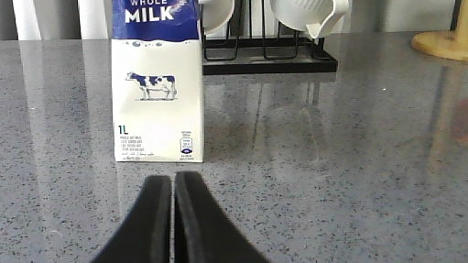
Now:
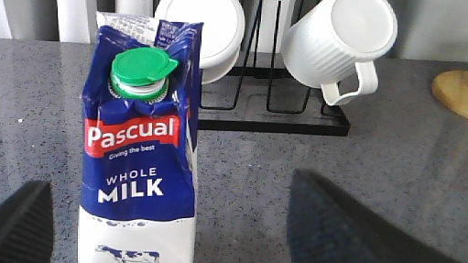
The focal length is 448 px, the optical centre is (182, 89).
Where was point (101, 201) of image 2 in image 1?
[127, 21]
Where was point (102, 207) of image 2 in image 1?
[128, 28]
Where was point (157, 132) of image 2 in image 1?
out of view
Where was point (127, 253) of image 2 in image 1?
[150, 79]
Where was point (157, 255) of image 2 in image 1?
[173, 80]
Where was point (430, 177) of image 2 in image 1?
[411, 87]
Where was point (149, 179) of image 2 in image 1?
[162, 6]
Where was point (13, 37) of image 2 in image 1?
[42, 37]
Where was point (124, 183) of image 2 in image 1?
[143, 7]
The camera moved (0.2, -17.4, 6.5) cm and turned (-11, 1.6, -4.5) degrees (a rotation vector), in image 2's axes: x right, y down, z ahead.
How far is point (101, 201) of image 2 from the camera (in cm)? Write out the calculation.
Match in image 1: (127, 21)
Lens distortion: small
Without the rotation = (127, 21) rotated by (11, -1.6, 4.5) degrees = (120, -76)
Disparity in y = -76 - 201 = -277 px
Pixels from centre = -76 - 89 = -165 px
Depth = (focal length * move down - pixels from centre * move ahead) / disparity = (448 * (-17.4) - (-165) * 6.5) / (-277) = (-7795.2 - (-1072.5)) / (-277) = -6722.7 / (-277) = 24.3 cm
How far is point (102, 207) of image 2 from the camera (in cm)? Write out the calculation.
Match in image 1: (128, 28)
Lens distortion: small
Without the rotation = (128, 28) rotated by (11, -1.6, 4.5) degrees = (121, -68)
Disparity in y = -68 - 207 = -275 px
Pixels from centre = -68 - 89 = -157 px
Depth = (focal length * move down - pixels from centre * move ahead) / disparity = (448 * (-17.4) - (-157) * 6.5) / (-275) = (-7795.2 - (-1020.5)) / (-275) = -6774.7 / (-275) = 24.6 cm
